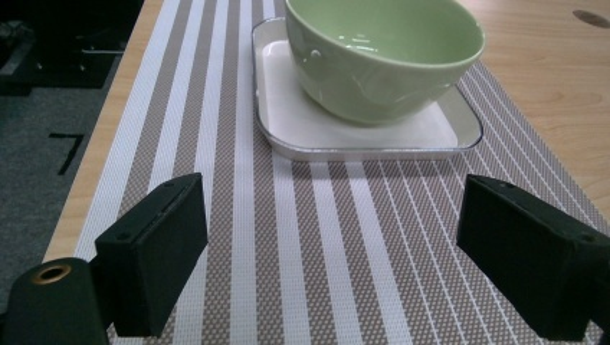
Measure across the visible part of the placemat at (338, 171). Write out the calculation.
True span: about 29.7 cm
Edges: (102, 171), (564, 171)
Apparent span = 564 - 102 = 462 px
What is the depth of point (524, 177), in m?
0.209
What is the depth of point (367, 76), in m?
0.162
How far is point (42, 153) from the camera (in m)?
0.896
